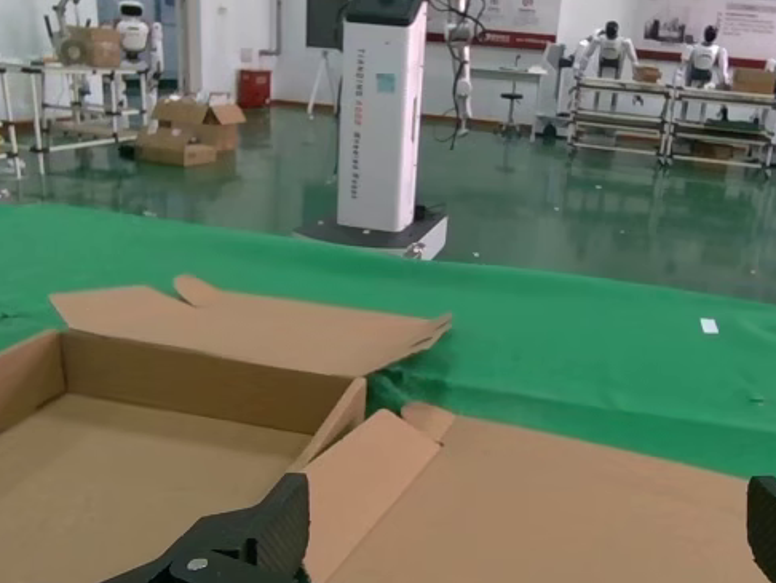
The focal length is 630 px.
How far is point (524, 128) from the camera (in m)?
6.76
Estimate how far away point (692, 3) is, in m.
6.31
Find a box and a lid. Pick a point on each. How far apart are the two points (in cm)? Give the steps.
Box: pixel (749, 82), depth ≈ 600.4 cm
Lid: pixel (308, 337), depth ≈ 58.1 cm
Gap in the image plane ≈ 314.8 cm
Depth gap = 600.4 − 58.1 = 542.3 cm
Distance = √(gap in the image plane² + depth gap²) = √(314.8² + 542.3²) = 627.0 cm
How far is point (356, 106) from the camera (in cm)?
254.2
